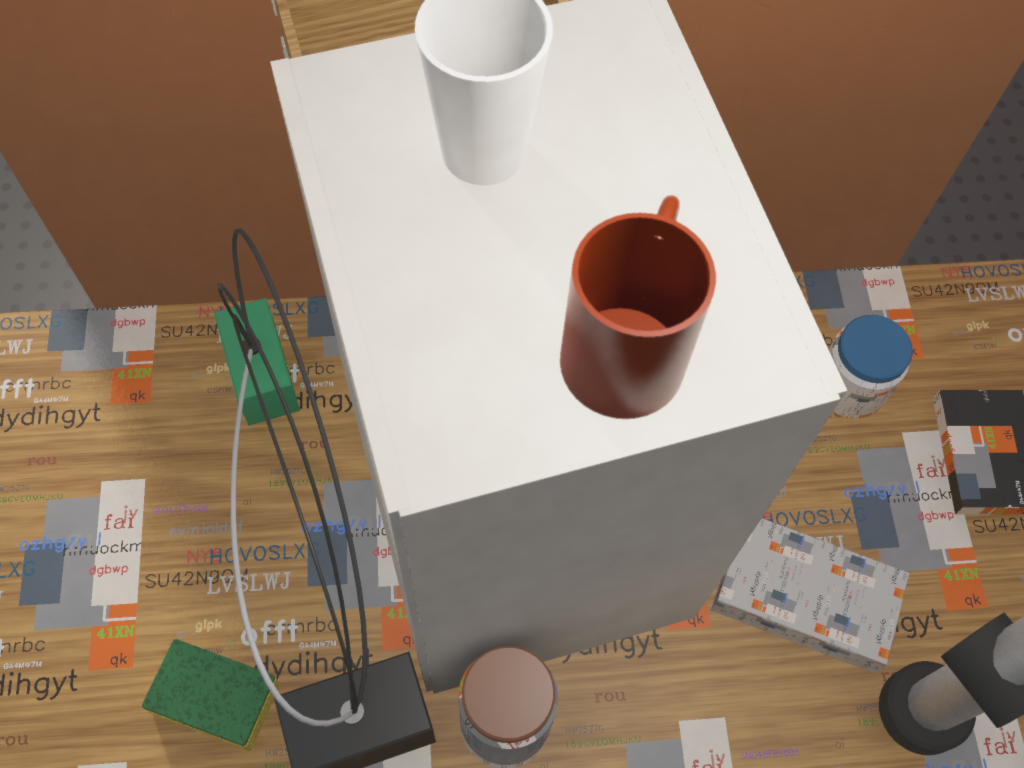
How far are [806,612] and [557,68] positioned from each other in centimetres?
57.0

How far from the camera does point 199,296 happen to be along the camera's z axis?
5.217 feet

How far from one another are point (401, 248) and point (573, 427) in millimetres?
152

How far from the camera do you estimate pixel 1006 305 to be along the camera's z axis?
4.094ft

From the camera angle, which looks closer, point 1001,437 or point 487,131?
point 487,131

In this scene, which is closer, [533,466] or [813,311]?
[533,466]

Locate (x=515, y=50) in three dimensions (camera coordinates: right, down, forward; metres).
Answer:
(0.002, -0.194, 0.670)

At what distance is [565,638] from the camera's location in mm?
1005

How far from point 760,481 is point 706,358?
13.0 cm

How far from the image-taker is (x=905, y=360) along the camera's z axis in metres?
1.108

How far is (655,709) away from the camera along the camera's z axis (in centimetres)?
105.2

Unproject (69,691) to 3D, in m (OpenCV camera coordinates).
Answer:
(-0.402, 0.279, 1.046)

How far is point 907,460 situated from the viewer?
116.6 centimetres

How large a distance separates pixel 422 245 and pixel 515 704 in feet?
1.335

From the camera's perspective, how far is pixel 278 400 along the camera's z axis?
1135 mm

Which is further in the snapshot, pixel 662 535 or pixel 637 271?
pixel 662 535

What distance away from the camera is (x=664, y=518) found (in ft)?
2.498

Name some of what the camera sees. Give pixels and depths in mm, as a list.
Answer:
- cup [483, 106]: 626 mm
- jar [870, 363]: 1106 mm
